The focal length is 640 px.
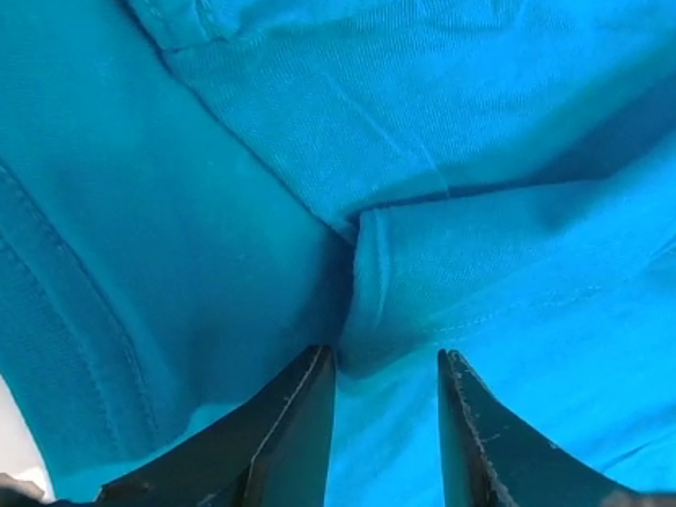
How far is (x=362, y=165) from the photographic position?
13.0 cm

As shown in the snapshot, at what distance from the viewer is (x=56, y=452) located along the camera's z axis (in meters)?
0.138

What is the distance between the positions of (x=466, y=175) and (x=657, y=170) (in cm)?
4.4

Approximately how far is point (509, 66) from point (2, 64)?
0.299 ft

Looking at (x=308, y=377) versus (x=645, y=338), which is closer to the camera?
(x=308, y=377)

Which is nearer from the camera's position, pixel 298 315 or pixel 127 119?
pixel 127 119

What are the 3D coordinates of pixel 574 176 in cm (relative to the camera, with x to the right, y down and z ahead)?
(5.8, -1.9, 15.0)

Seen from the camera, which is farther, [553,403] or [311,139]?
[553,403]

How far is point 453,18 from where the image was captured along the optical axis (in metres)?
0.118

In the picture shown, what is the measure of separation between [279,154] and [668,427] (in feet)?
0.717

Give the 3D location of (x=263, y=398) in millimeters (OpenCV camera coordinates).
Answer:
(-12, 25, 110)

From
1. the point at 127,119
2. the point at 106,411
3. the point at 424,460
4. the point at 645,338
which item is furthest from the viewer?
the point at 645,338

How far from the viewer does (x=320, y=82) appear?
11.8 cm

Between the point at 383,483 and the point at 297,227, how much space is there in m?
0.098

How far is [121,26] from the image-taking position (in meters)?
0.103

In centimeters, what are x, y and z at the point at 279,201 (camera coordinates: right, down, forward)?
(-1.1, -1.0, 12.9)

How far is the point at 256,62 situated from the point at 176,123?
0.057 feet

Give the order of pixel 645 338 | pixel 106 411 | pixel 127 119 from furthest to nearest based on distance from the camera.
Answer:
pixel 645 338 → pixel 106 411 → pixel 127 119

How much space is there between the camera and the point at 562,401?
0.213 m

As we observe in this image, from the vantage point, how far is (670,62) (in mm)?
147

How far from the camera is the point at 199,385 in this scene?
14.5 cm

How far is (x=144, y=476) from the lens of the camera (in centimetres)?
8.0

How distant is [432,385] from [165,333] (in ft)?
0.256
